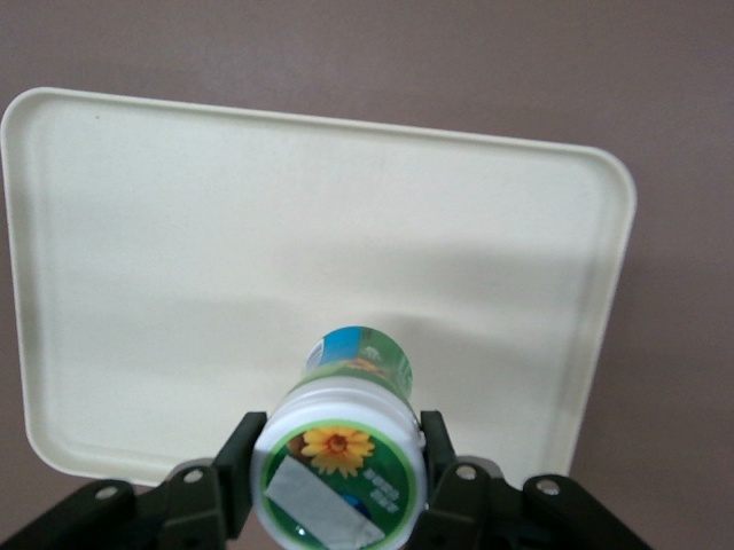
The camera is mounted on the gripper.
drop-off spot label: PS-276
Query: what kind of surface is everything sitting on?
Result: it's a plain, dull brownish surface.
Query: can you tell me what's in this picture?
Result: a black gripper is holding a white-lidded container with a green label and a yellow flower on it, over a cream tray on a brownish surface.
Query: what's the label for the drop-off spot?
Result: it's PS-276
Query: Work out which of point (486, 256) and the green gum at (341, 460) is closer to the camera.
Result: green gum at (341, 460)
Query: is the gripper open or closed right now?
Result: it's closed around a container, with its fingers held apart by it.
